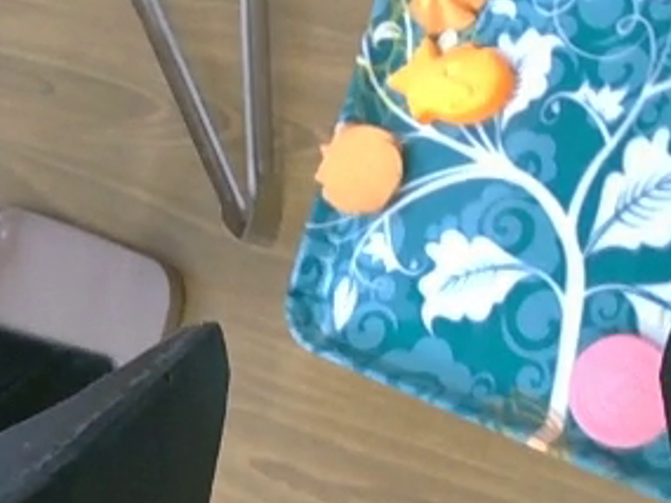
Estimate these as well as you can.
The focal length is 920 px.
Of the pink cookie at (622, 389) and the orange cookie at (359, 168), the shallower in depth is the pink cookie.
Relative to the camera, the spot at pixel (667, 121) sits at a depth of 36cm.
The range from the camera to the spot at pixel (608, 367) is 35cm.
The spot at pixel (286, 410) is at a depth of 45cm.
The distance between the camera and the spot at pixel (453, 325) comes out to 40cm.
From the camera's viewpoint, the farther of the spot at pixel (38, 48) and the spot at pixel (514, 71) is the spot at pixel (38, 48).
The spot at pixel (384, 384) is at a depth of 42cm.
